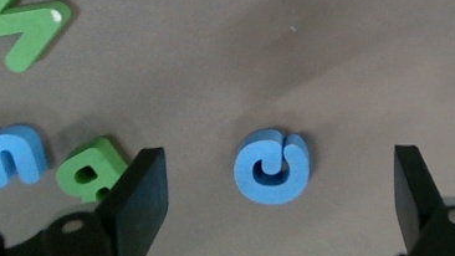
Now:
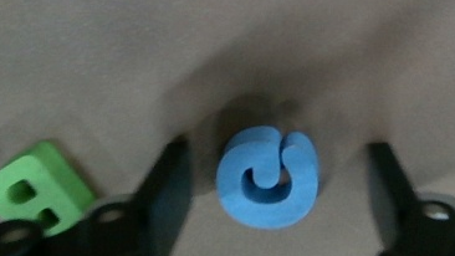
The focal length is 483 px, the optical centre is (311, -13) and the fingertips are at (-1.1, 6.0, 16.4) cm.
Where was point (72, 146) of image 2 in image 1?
[124, 141]
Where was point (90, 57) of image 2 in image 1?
[141, 76]
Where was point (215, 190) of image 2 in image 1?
[233, 175]
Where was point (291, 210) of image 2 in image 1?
[288, 191]
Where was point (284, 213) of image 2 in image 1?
[282, 193]
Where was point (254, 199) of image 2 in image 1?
[261, 182]
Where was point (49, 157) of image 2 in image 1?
[106, 149]
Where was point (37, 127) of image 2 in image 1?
[98, 126]
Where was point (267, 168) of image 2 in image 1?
[272, 160]
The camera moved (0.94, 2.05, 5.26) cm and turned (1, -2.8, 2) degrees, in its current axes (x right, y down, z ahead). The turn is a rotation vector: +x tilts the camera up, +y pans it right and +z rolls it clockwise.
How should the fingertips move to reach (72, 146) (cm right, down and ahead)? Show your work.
In image 1: (124, 141)
Lens distortion: small
With the camera's turn undone = (124, 141) rotated by (-1, 2.8, -2) degrees = (155, 154)
Disparity in x = 155 - 72 = 83 px
Pixels from centre = 155 - 311 = -156 px
Depth = (focal length × move right - pixels from centre × move ahead) / disparity = (483 × 0.94 - (-156) × 5.26) / 83 = (454.02 - (-820.56)) / 83 = 1274.58 / 83 = 15.4 cm
Right of the camera = (x - centre x) × depth / focal length = (72 - 311) × 15.4 / 483 = -7.6 cm
Down from the camera = (y - centre y) × depth / focal length = (146 - (-13)) × 15.4 / 483 = 5.1 cm
From the fingertips = (right, down, depth) - fingertips = (-7.6, 5.1, 15.4) - (-1.1, 6.0, 16.4) = (-6.5, -0.9, -1.0) cm
Between the fingers? no
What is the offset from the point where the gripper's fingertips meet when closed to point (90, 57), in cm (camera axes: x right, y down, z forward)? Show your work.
In image 1: (141, 76)
Lens distortion: small
With the camera's turn undone = (141, 76) rotated by (-1, 2.8, -2) degrees = (170, 89)
Disparity in x = 170 - 90 = 80 px
Pixels from centre = 170 - 311 = -141 px
Depth = (focal length × move right - pixels from centre × move ahead) / disparity = (483 × 0.94 - (-141) × 5.26) / 80 = (454.02 - (-741.66)) / 80 = 1195.68 / 80 = 14.9 cm
Right of the camera = (x - centre x) × depth / focal length = (90 - 311) × 14.9 / 483 = -6.8 cm
Down from the camera = (y - centre y) × depth / focal length = (57 - (-13)) × 14.9 / 483 = 2.2 cm
From the fingertips = (right, down, depth) - fingertips = (-6.8, 2.2, 14.9) - (-1.1, 6.0, 16.4) = (-5.7, -3.8, -1.5) cm
Between the fingers? no
